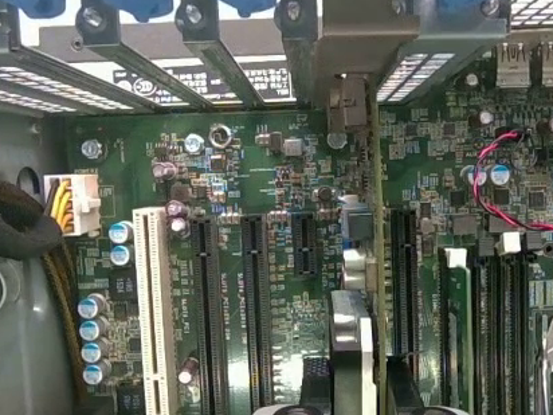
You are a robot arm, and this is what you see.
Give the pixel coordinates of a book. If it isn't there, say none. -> none
